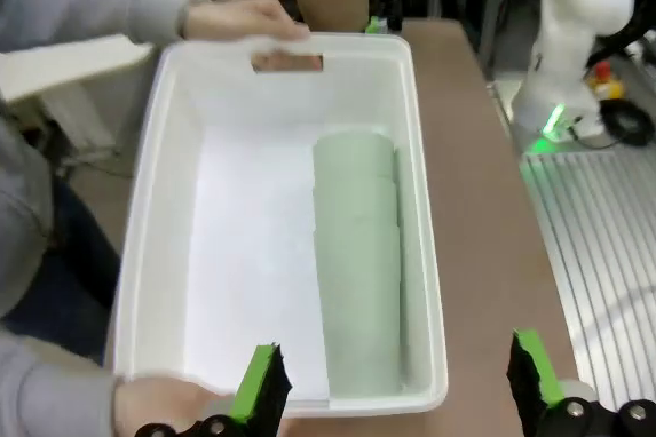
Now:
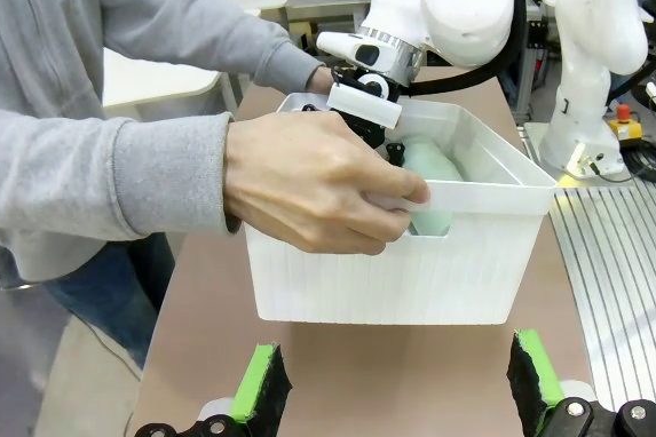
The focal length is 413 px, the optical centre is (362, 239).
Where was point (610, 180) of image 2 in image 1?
[589, 146]
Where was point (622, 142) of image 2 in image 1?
[601, 103]
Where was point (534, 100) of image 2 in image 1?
[496, 47]
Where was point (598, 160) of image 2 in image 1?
[575, 123]
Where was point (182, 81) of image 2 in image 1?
[118, 52]
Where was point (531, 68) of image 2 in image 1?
[494, 14]
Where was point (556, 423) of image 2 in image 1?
on the gripper
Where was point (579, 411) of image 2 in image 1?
on the gripper
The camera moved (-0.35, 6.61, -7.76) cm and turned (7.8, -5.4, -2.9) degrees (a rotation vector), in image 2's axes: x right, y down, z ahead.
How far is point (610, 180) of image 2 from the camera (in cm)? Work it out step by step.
Match in image 1: (589, 146)
Lens distortion: too large to triangulate
Depth ≈ 85.4 cm
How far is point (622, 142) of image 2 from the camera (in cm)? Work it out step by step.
Match in image 1: (601, 103)
Lens distortion: too large to triangulate
Depth ≈ 89.9 cm
